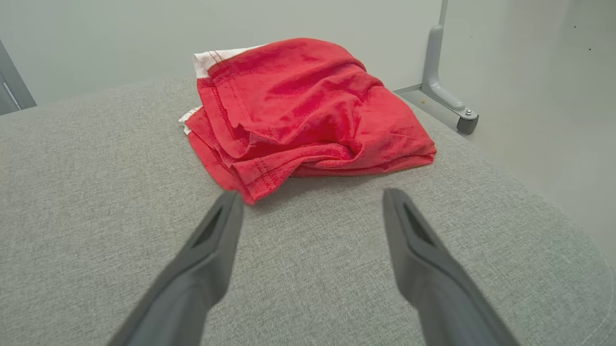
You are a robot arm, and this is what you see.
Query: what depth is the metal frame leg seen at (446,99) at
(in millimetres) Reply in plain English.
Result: I'd estimate 1002mm.
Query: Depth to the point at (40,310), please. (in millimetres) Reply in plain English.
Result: 187mm.
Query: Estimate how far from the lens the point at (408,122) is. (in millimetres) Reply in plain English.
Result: About 277mm.
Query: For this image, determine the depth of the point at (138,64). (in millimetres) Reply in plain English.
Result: I'd say 701mm.
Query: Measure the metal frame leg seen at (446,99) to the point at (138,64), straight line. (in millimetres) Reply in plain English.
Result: Around 798mm, point to point.
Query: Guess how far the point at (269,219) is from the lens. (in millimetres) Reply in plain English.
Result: Somewhere near 237mm.
